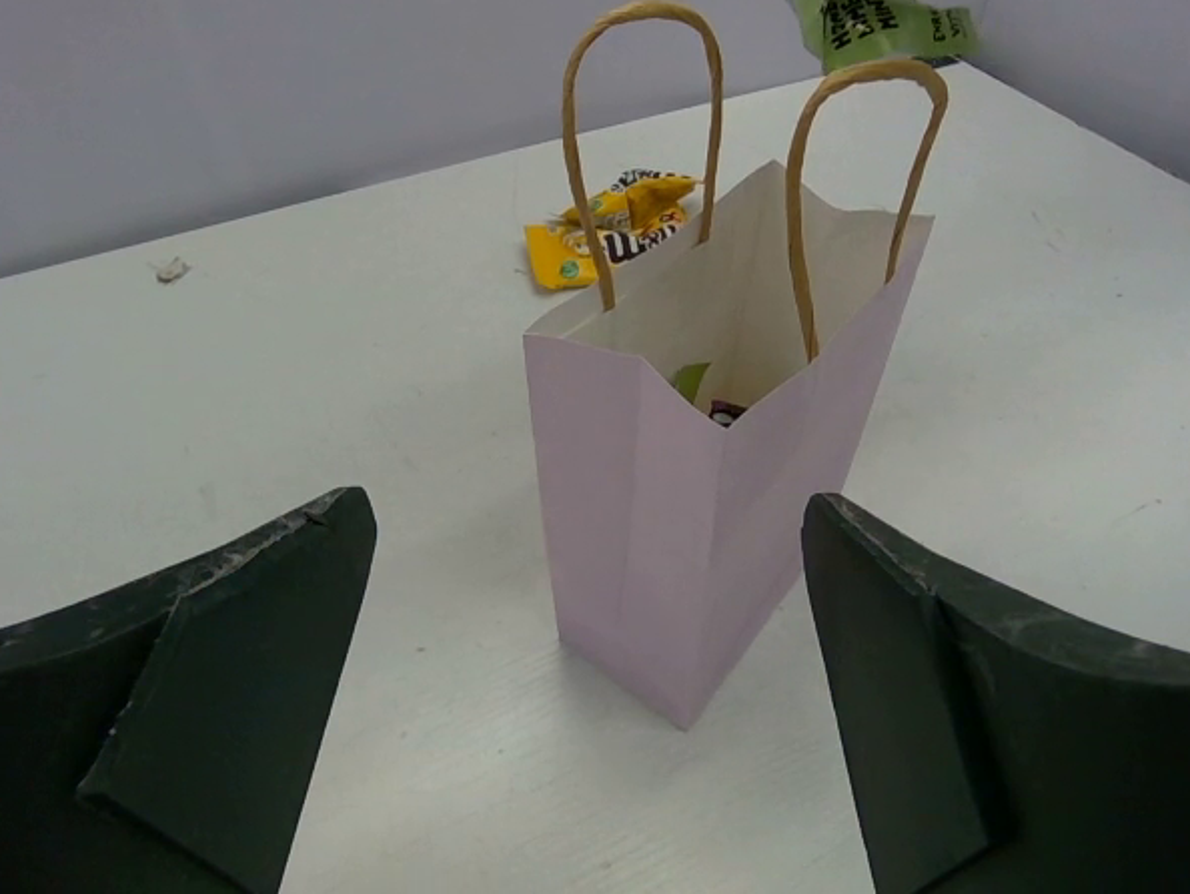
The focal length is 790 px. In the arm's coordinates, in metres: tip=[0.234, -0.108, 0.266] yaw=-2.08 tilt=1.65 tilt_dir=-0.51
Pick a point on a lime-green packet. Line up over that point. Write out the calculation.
Lime-green packet: at (864, 23)
Where the gripper would land: (587, 875)
Gap right in the image ≈ 0.082 m
Gap up in the image ≈ 0.165 m
Image right, in the arm's axes = (cos(yaw), sin(yaw)) = (cos(-2.08), sin(-2.08)) = (-0.487, -0.873)
Image up, in the arm's axes = (-sin(yaw), cos(yaw)) = (0.873, -0.487)
Move = gap right × image right + gap up × image up = 0.082 × (-0.487, -0.873) + 0.165 × (0.873, -0.487) = (0.104, -0.152) m
Target = tip + move = (0.234, -0.108) + (0.104, -0.152) = (0.338, -0.260) m
Length of the move = √(0.104² + (-0.152)²) = 0.184 m
Lined up before moving (within 0.02 m)? 0.184 ≥ 0.02, so no
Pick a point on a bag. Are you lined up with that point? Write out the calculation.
Bag: at (674, 508)
Where the gripper would land: (587, 875)
Gap right in the image ≈ 0.028 m
Gap up in the image ≈ 0.071 m
Image right, in the arm's axes = (cos(yaw), sin(yaw)) = (cos(-2.08), sin(-2.08)) = (-0.487, -0.873)
Image up, in the arm's axes = (-sin(yaw), cos(yaw)) = (0.873, -0.487)
Move = gap right × image right + gap up × image up = 0.028 × (-0.487, -0.873) + 0.071 × (0.873, -0.487) = (0.048, -0.059) m
Target = tip + move = (0.234, -0.108) + (0.048, -0.059) = (0.282, -0.167) m
Length of the move = √(0.048² + (-0.059)²) = 0.076 m
Lined up (within 0.02 m)? 0.076 ≥ 0.02, so no
